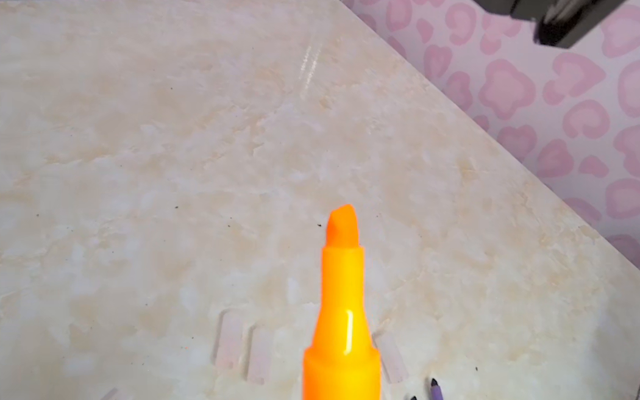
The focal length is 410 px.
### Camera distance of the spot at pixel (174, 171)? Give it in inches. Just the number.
15.2

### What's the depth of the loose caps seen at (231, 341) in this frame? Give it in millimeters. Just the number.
300

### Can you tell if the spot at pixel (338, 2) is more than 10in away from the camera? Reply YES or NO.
YES.

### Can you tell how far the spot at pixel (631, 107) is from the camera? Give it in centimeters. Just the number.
55.2

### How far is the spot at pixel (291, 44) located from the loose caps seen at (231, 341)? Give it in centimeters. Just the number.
43.4

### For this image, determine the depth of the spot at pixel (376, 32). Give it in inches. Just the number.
31.3

